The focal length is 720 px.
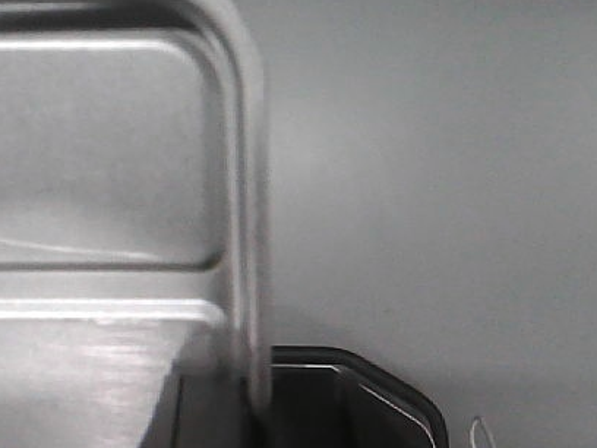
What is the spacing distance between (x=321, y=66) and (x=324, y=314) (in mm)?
342

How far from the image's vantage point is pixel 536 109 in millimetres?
972

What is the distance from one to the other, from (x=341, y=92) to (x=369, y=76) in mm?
42

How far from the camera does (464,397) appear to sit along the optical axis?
98.5 centimetres

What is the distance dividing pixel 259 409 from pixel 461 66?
3.026 ft

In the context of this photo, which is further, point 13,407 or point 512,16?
point 512,16

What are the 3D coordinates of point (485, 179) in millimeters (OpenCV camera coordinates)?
(244, -59, 973)

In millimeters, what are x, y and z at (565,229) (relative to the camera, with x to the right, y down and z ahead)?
(347, 7, 974)

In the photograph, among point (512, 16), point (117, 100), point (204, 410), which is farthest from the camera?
point (512, 16)

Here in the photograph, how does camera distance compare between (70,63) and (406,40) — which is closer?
(70,63)

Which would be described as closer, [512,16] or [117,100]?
[117,100]

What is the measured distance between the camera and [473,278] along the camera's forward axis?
0.972 metres

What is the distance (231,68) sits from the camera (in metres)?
0.114

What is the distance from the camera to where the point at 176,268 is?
0.416 feet

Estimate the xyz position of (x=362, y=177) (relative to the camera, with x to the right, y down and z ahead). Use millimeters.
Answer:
(86, -63, 985)

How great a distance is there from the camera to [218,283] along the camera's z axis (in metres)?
0.126

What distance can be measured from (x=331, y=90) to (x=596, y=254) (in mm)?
408

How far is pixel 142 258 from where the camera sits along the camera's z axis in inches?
5.01

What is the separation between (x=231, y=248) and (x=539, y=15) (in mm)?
943

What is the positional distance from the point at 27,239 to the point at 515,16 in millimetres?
939

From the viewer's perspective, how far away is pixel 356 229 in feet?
3.266

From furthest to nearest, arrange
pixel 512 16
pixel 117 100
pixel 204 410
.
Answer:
pixel 512 16 → pixel 117 100 → pixel 204 410

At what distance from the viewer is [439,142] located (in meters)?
0.972
